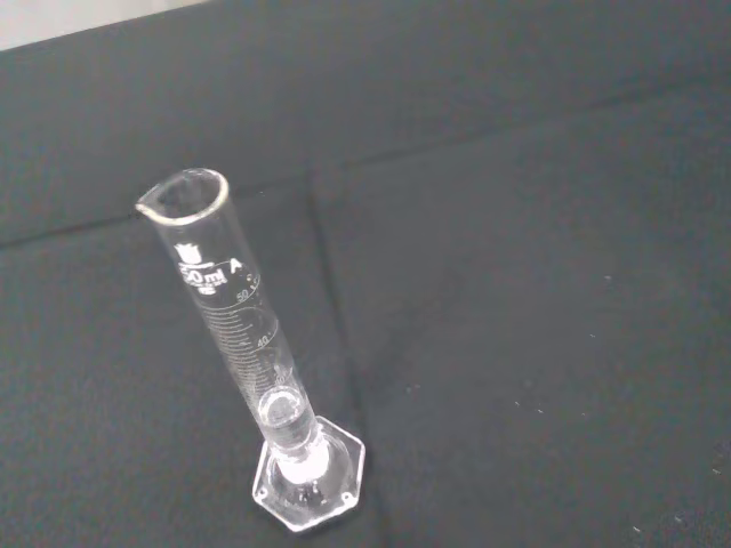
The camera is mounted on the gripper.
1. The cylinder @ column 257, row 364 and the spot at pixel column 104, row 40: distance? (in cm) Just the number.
60
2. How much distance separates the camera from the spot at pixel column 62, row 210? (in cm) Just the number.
56
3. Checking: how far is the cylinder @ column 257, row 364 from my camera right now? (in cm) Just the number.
28
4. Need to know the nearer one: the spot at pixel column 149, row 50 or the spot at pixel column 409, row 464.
spot at pixel column 409, row 464
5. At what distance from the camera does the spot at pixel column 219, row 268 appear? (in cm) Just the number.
24
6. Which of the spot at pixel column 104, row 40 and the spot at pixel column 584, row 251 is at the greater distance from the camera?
spot at pixel column 104, row 40
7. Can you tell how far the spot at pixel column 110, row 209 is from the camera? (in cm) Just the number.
55
